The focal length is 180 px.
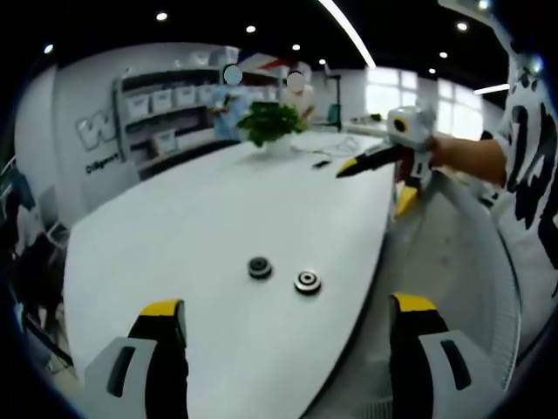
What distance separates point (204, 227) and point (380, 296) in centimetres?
42.3

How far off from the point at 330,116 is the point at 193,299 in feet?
7.226

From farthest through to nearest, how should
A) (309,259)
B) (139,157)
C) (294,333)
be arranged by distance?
1. (139,157)
2. (309,259)
3. (294,333)

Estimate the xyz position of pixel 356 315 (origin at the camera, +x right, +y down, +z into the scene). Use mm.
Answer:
(107, 149, 231)

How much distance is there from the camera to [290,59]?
136.30 inches

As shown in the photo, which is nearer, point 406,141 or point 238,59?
point 406,141

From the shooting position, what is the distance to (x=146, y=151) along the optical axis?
189.3 centimetres

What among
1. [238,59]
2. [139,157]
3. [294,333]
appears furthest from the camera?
[238,59]

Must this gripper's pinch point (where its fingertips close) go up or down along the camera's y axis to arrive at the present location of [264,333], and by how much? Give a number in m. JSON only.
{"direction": "down", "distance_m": 0.106}

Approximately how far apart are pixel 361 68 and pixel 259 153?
16.357ft

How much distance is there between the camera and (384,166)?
2.640ft

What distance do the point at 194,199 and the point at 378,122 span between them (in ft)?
14.365

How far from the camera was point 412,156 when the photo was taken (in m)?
0.250

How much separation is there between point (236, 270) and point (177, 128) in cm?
278.8

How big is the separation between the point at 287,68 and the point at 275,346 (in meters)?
4.144

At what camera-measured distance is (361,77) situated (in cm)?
374.1

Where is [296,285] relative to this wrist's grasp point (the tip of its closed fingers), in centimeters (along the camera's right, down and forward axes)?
(1.6, 5.3, 15.9)

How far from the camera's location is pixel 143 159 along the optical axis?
6.214 ft

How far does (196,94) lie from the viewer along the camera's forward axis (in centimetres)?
181.6

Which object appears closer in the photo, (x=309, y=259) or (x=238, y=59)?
(x=309, y=259)

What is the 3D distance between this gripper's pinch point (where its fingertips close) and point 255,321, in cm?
16.0

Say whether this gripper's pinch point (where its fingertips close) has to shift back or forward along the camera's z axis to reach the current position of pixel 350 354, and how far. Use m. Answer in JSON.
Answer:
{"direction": "forward", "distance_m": 0.063}

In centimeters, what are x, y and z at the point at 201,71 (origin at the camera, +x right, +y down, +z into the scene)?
(-107.9, -188.9, 172.7)

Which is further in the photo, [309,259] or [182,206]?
[182,206]

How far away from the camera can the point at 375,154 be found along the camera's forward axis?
274mm

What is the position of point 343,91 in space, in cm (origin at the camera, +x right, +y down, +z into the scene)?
(170.3, -347.7, 420.5)

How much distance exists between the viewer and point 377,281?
28.1 centimetres
